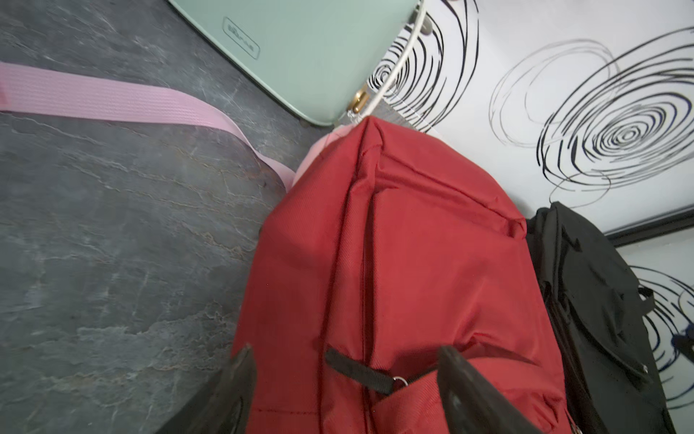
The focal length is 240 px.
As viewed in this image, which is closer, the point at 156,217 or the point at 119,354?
the point at 119,354

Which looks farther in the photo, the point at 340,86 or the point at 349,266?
the point at 340,86

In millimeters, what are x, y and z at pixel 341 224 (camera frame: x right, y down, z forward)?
(-3, 4, 171)

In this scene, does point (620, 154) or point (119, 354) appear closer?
point (119, 354)

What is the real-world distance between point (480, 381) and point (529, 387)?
0.21 metres

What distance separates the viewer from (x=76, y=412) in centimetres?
11.8

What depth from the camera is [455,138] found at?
543mm

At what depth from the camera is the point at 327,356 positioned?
0.14 m

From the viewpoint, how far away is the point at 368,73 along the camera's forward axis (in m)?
0.26

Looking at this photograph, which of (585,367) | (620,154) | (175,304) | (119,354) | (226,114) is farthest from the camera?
(620,154)

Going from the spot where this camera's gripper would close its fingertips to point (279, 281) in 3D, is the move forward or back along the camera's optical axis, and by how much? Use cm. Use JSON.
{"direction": "forward", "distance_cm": 4.4}

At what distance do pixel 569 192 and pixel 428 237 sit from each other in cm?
61.7

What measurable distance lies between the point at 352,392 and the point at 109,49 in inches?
12.03

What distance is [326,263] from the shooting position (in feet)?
0.51

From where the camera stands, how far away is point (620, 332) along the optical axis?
40.6 centimetres

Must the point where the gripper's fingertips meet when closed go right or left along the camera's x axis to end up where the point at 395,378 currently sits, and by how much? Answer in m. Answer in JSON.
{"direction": "right", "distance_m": 0.030}

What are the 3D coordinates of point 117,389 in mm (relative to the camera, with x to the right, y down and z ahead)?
(-121, 85, 129)

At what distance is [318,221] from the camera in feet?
0.52

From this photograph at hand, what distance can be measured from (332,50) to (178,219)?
0.628 feet

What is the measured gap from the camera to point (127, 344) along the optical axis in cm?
13.7

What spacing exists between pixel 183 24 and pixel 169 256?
23.6 centimetres

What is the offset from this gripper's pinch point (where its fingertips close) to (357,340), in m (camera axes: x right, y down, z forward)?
(0.007, 0.019, 0.053)

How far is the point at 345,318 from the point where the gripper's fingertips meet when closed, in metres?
0.05

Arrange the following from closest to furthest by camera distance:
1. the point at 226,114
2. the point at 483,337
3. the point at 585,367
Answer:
the point at 483,337 < the point at 226,114 < the point at 585,367

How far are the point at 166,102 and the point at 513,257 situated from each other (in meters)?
0.38

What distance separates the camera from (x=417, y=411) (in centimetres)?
13.9

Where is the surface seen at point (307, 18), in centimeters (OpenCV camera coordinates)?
(-3.3, -16.4, 21.2)
